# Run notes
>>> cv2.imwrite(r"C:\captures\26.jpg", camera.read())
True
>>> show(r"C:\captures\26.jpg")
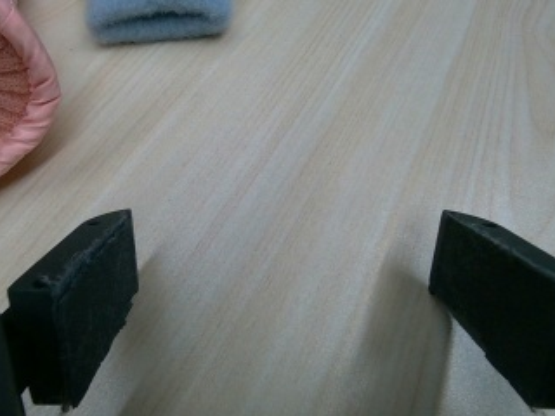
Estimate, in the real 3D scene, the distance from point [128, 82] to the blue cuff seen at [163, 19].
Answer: 0.028 meters
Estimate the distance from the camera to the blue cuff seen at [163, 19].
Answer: 0.140 meters
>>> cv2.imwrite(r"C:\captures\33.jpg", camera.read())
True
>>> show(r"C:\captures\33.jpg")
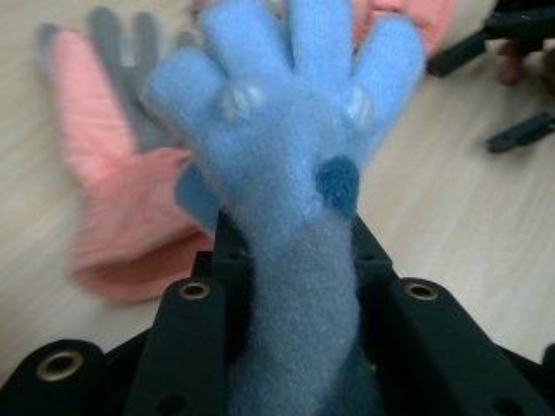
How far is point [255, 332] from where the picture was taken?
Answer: 0.075 meters
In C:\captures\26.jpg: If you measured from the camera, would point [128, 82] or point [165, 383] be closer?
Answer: point [165, 383]
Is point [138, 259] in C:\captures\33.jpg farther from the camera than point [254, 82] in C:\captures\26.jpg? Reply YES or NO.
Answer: YES
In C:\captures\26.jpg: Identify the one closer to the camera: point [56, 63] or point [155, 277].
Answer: point [155, 277]
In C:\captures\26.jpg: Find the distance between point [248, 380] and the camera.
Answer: 0.094 meters
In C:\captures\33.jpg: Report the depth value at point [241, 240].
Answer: 0.089 meters
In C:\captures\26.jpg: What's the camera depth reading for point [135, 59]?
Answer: 0.142 meters
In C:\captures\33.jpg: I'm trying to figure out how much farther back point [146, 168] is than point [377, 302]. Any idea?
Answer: 0.123 meters
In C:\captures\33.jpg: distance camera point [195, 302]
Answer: 0.069 meters
